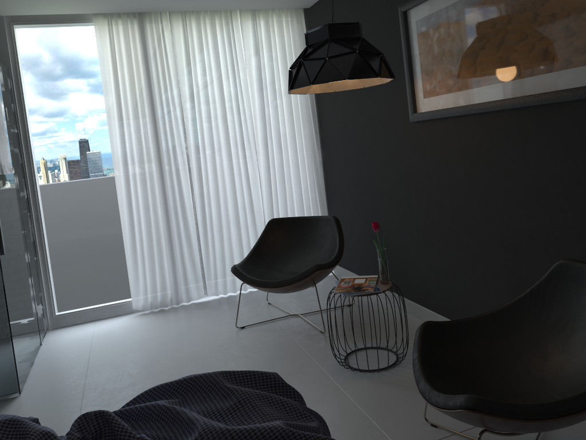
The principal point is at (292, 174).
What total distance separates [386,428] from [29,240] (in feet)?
9.74

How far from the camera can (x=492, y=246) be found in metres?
2.66

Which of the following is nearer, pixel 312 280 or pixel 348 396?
pixel 348 396

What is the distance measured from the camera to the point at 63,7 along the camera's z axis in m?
3.77

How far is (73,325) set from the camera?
4148 mm

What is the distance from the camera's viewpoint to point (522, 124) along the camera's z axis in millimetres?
2358

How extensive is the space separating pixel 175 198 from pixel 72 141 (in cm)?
96

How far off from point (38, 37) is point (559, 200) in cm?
391

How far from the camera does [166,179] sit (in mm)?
4335

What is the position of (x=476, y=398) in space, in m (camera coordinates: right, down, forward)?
(0.56, 0.68, 1.54)

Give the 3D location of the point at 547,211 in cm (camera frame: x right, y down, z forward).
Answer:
(115, 16, 228)

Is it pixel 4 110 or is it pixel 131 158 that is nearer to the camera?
pixel 4 110

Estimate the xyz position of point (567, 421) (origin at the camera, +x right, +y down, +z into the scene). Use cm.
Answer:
(81, 73, 149)

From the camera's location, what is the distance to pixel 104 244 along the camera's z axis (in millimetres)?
4277

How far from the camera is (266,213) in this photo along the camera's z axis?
15.2 ft

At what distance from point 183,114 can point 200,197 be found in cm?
73

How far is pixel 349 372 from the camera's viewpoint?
2791 mm

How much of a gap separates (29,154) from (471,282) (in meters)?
3.40

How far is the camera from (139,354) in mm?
3382

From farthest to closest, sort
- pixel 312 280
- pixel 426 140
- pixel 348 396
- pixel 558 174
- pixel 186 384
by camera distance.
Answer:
pixel 312 280 > pixel 426 140 > pixel 348 396 > pixel 558 174 > pixel 186 384

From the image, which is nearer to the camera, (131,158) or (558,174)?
(558,174)

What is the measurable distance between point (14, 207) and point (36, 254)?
693 millimetres

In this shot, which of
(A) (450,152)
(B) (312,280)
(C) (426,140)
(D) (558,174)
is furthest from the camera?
(B) (312,280)
